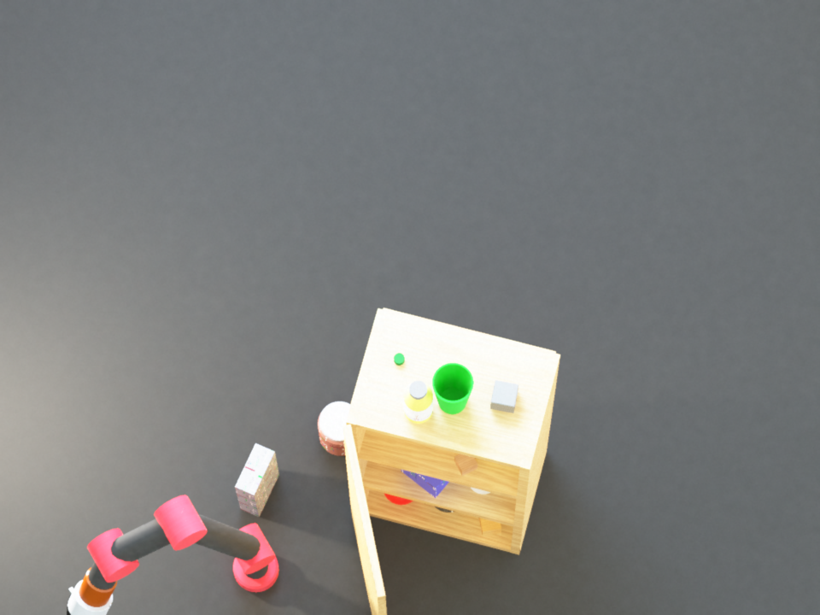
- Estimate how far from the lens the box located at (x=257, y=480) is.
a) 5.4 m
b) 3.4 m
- a) 5.4 m
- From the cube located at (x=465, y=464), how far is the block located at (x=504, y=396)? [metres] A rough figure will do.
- 0.2 m
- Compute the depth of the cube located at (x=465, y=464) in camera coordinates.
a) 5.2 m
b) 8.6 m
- a) 5.2 m
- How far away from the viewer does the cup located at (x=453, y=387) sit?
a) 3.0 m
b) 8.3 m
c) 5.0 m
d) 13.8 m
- c) 5.0 m
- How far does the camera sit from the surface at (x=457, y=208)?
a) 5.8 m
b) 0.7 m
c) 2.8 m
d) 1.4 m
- a) 5.8 m
